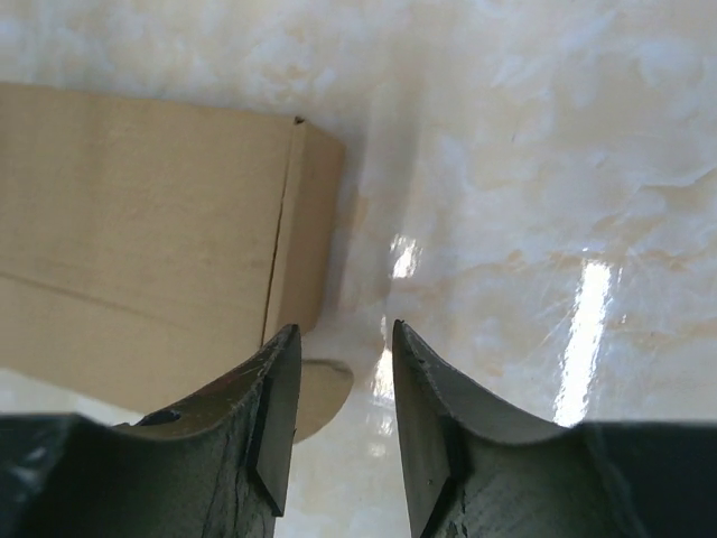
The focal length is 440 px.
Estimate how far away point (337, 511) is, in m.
0.229
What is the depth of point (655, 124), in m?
0.177
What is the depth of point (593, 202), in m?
0.186
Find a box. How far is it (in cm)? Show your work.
Pixel: (165, 226)
Opposite edges: (137, 410), (173, 103)
Size in the image = √((173 - 137)² + (410 - 103)²) = 309 px
Real size ≈ 13.4 cm
Distance = focal length × real size / size in the image = 440 × 13.4 / 309 = 19.1 cm
